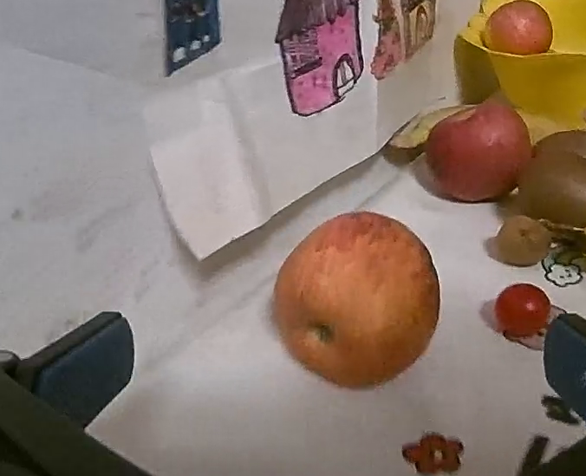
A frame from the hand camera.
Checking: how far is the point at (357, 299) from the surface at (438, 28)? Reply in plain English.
The point at (357, 299) and the surface at (438, 28) sit about 325 mm from each other.
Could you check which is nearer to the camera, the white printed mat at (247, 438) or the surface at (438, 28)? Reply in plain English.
Between the white printed mat at (247, 438) and the surface at (438, 28), the one more in the foreground is the white printed mat at (247, 438).
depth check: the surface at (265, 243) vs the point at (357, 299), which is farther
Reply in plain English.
Of the surface at (265, 243) and the point at (357, 299), the more remote from the camera is the surface at (265, 243).
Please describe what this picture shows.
The picture shows an orange-red apple resting on a white printed surface between two dark gripper jaws, with other fruit-like items and a yellow container to the right and a paper bearing colourful drawings of buildings behind it.
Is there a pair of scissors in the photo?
No, there is no pair of scissors in the photo.
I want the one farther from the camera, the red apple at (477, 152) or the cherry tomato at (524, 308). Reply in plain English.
Out of the red apple at (477, 152) and the cherry tomato at (524, 308), the one further from the camera is the red apple.
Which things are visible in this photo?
The photo shows several apple-like fruits, a small round red item, brown rounded items, a yellow container, a paper with colourful drawings, a white printed surface and the dark jaws of a gripper.
